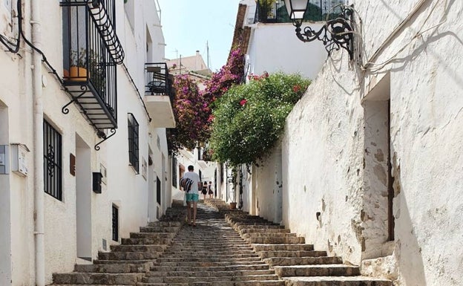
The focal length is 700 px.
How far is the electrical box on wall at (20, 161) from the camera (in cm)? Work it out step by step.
Edges: (19, 143), (19, 174)
Actual span ≈ 27.3 cm
Span in the image = 174 - 143 = 31 px
Depth = focal length * actual span / span in the image = 700 * 27.3 / 31 = 616.5 cm
